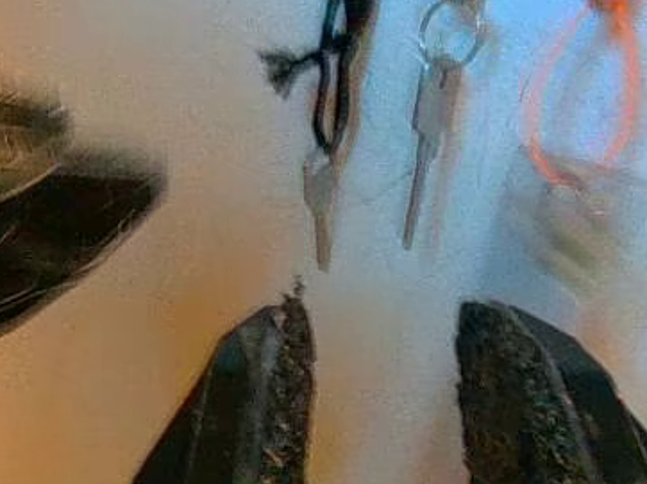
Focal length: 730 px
How far does the camera sit from the surface at <59, 191>?
Approximately 10.6 centimetres
Give me the direct distance from the surface at <52, 190> to the surface at <42, 218>.
Approximately 0.4 centimetres
What is the depth value of the surface at <587, 104>?
Approximately 16.0 centimetres
Is the surface at <597, 395> or the surface at <42, 218> the nearer one?
The surface at <597, 395>
Could you estimate how far the surface at <401, 133> is from the camera?
Approximately 20.0 centimetres
